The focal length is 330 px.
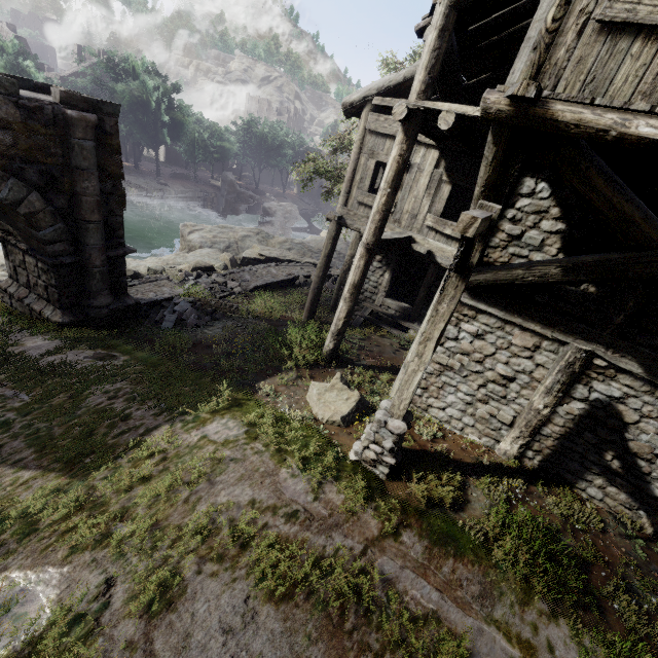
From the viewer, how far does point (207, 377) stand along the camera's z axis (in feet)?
26.7

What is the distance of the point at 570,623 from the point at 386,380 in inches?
223

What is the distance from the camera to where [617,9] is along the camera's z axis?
3.22 metres

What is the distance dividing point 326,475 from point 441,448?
9.13 ft

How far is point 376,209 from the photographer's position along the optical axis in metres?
7.39

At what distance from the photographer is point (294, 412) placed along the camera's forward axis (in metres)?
7.00

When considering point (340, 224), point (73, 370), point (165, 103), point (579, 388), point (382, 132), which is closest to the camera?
point (579, 388)

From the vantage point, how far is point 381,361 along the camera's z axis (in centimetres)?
1017

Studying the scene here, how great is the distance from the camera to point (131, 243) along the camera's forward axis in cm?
2644

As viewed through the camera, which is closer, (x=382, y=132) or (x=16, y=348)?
(x=16, y=348)

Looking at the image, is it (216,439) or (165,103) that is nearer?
(216,439)

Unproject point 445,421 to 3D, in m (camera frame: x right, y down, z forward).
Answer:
(2.69, 2.12, 7.59)

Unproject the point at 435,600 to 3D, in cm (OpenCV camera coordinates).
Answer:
(133, 340, 412)

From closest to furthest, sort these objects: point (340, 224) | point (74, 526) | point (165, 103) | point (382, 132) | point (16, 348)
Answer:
1. point (74, 526)
2. point (16, 348)
3. point (382, 132)
4. point (340, 224)
5. point (165, 103)

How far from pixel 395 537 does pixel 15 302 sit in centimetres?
1202

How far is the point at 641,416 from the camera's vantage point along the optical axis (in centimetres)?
560

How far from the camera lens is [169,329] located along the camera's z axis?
9.68 metres

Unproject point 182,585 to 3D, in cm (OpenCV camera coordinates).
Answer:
(-170, 298, 382)

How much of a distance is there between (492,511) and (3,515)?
6.92m

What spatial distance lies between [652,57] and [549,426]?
5.69 m

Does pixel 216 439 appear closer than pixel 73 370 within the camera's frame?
Yes

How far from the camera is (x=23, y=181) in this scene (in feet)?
23.9

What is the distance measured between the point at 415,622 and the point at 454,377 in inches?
176
